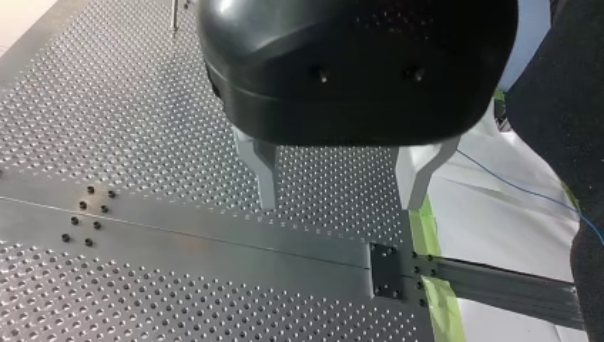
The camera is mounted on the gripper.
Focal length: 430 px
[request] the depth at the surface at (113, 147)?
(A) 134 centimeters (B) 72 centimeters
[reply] (B) 72 centimeters
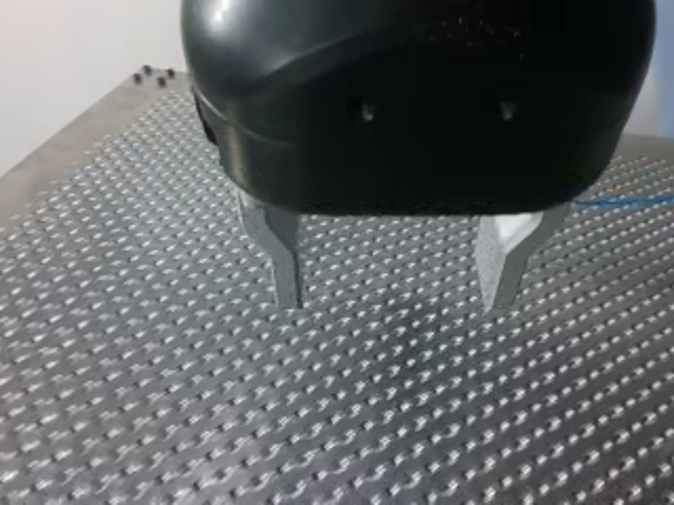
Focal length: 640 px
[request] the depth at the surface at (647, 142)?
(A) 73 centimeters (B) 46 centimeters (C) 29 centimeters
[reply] (A) 73 centimeters
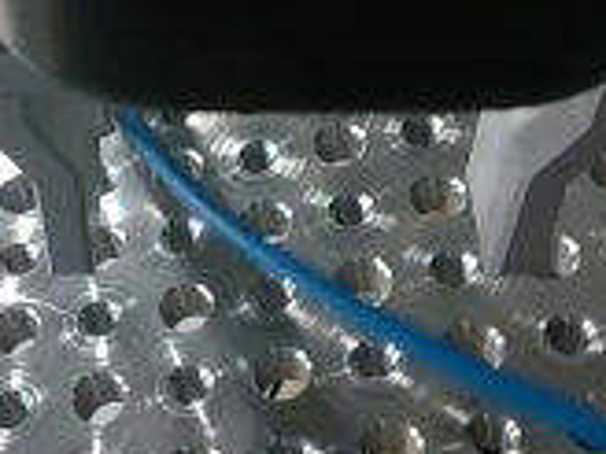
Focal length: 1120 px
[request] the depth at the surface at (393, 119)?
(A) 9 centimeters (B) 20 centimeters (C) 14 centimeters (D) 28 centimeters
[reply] (B) 20 centimeters
